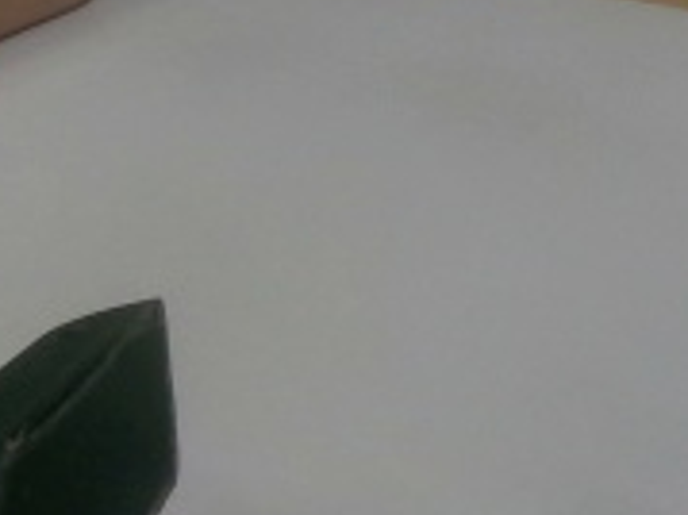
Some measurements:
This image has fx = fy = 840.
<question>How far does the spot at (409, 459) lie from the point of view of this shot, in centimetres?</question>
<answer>21.3 centimetres.</answer>
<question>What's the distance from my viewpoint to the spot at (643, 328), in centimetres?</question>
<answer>23.9 centimetres.</answer>
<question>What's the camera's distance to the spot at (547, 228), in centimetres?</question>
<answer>28.4 centimetres.</answer>
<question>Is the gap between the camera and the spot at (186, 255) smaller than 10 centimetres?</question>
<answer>No.</answer>
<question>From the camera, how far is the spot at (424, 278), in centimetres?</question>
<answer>27.2 centimetres.</answer>
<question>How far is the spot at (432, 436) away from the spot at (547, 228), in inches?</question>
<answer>3.9 inches.</answer>
